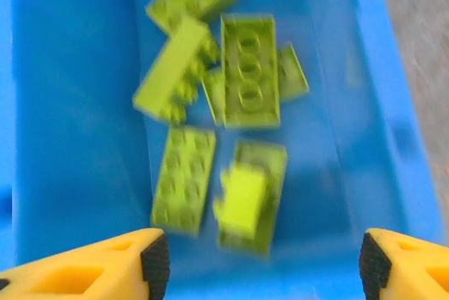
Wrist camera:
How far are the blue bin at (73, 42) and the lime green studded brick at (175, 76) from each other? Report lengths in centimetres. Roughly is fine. 6 centimetres
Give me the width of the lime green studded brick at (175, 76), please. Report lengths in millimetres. 30 millimetres
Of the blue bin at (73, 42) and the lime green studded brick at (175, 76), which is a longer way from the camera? the lime green studded brick
